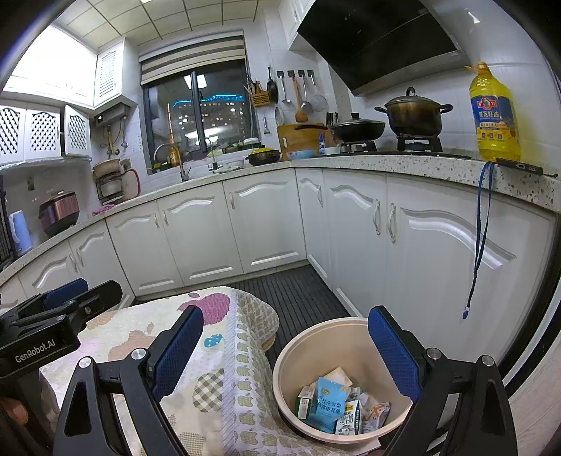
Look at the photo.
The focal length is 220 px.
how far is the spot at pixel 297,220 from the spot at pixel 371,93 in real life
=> 1.04 metres
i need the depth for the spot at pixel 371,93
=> 1.07 metres
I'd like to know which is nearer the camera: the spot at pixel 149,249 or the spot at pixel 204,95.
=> the spot at pixel 149,249
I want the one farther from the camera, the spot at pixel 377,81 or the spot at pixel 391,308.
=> the spot at pixel 377,81
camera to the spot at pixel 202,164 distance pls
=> 1.63 metres
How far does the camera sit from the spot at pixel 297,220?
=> 1.46 metres
